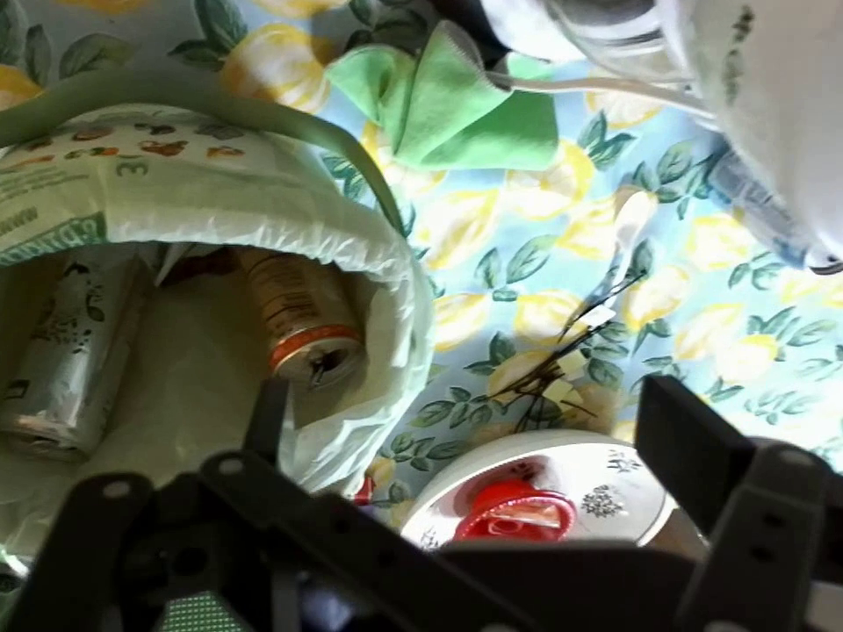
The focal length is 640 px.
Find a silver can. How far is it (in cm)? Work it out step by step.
Pixel: (76, 350)
Opposite edges: (34, 330), (125, 363)
Span in pixels = sqrt((125 - 34)^2 + (363 - 330)^2) = 97 px
Actual span ≈ 5.4 cm
Distance = focal length * actual span / span in pixels = 640 * 5.4 / 97 = 35.6 cm
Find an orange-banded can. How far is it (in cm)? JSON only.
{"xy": [305, 307], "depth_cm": 34.5}
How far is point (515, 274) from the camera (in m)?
0.582
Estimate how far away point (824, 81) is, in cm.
16.2
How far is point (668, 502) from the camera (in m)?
0.772
